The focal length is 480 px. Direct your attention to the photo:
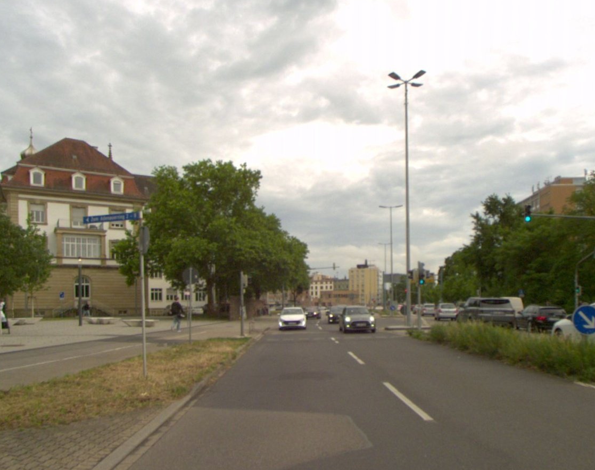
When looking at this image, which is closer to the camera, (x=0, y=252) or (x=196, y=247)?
(x=0, y=252)

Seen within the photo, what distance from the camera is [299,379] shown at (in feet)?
33.6

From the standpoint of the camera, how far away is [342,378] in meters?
10.3

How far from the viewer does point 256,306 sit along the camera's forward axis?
2374 inches

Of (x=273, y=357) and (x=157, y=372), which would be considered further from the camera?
(x=273, y=357)

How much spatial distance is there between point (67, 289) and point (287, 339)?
135ft

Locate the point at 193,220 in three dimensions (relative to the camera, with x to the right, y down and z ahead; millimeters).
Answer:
(-10413, -1243, 49743)

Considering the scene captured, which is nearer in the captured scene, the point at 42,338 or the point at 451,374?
the point at 451,374

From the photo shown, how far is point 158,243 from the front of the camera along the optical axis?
47.7 meters

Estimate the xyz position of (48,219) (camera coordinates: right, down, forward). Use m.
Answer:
(-29.04, -1.59, 58.03)

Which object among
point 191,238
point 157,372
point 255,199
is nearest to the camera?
point 157,372

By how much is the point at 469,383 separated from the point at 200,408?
520cm

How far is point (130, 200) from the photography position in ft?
205

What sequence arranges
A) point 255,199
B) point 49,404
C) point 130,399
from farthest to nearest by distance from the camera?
point 255,199 > point 130,399 > point 49,404

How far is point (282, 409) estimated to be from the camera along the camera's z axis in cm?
743

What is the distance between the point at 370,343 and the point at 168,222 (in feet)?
102

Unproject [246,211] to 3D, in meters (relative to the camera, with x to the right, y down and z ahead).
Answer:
(-5.51, -2.30, 53.96)

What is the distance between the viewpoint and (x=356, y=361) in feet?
42.9

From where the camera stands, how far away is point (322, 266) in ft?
195

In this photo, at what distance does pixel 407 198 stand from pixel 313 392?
20.9m

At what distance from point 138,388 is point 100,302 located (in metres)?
51.3

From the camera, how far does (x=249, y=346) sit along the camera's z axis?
18.2m

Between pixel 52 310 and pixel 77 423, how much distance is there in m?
53.3
